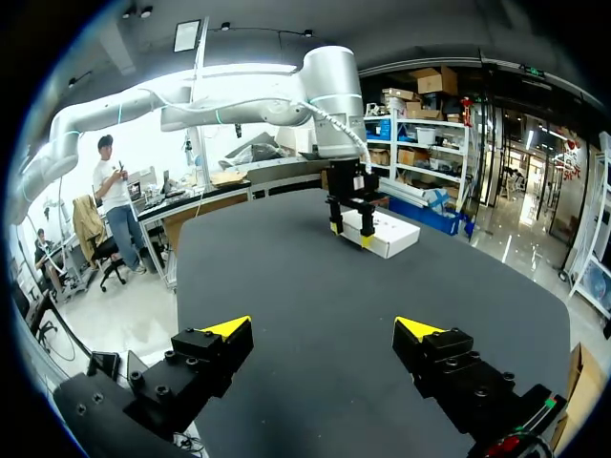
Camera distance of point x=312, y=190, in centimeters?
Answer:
103.3 cm
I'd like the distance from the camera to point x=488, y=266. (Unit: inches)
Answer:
15.1 in
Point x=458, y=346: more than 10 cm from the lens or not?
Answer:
Nope
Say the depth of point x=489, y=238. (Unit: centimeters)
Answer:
221.6 cm
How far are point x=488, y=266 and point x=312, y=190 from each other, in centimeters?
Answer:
87.4 cm
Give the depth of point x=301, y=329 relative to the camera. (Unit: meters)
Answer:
0.281 m
